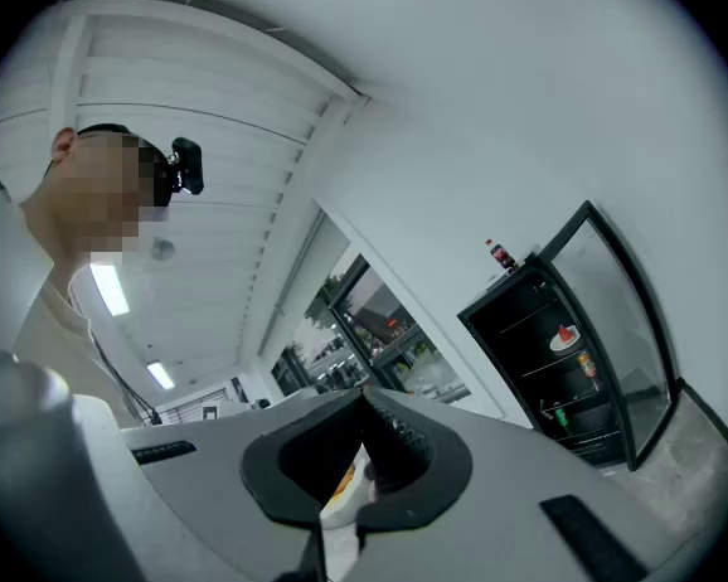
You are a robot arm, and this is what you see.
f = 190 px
The distance between the camera and the point at (336, 324) comes out to 2.00m.
The point at (456, 394) is at a depth of 1.41m.
Between the point at (198, 355) and the point at (265, 377), the one more in the foreground is the point at (198, 355).
As for the point at (449, 389) and the point at (481, 367), the farther away is the point at (449, 389).
Looking through the camera, the point at (270, 377) is about 3.33m away.
